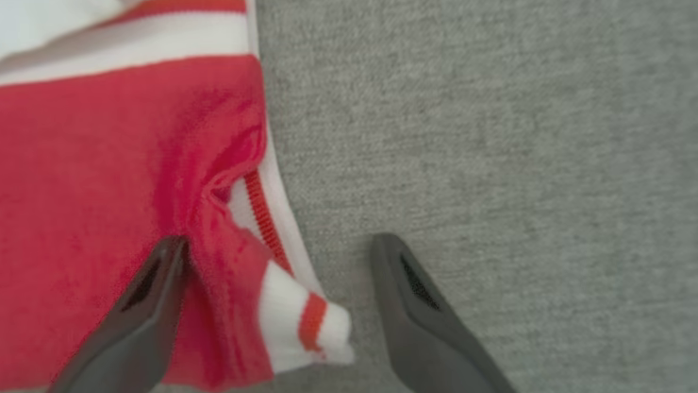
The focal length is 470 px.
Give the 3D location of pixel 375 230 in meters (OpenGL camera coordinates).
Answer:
(0.005, -0.007, -0.100)

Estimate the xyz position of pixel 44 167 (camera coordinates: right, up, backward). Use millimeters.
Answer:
(-66, 7, -92)

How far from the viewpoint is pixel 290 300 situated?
8.9cm

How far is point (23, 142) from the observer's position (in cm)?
9.1

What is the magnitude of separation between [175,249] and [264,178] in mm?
24

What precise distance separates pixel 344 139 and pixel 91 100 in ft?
0.182

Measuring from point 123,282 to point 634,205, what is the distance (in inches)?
4.18

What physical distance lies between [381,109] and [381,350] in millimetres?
50

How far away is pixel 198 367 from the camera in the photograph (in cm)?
9.3

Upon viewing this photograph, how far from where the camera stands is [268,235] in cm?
9.5

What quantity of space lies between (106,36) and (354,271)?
74 mm

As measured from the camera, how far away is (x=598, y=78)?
10.6 centimetres

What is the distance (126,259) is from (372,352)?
2.19 inches

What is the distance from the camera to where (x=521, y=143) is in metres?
0.103

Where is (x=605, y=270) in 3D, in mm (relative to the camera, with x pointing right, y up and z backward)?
(50, -15, -103)

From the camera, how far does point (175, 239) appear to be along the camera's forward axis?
0.093 m

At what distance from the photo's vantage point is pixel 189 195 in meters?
0.092

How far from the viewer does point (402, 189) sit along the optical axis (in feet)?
0.331
